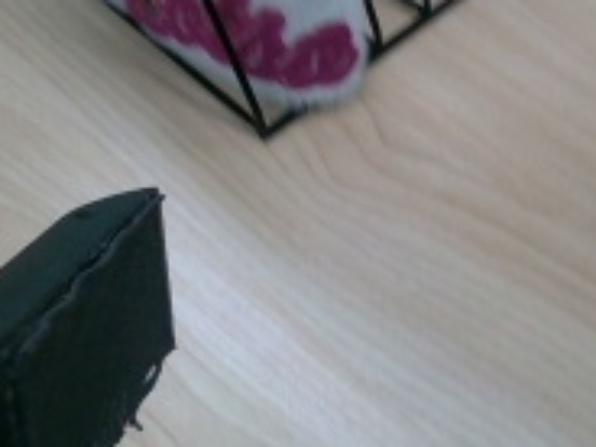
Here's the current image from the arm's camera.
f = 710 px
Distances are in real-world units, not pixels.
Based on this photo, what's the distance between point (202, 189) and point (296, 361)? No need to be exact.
Around 0.07 meters, point to point.

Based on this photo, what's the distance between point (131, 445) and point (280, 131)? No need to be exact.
Around 0.12 meters, point to point.

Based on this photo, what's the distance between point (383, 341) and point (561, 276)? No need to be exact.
Around 0.06 meters, point to point.

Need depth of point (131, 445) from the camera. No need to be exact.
I'd estimate 0.21 meters.

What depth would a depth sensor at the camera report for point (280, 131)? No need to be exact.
Roughly 0.27 meters.

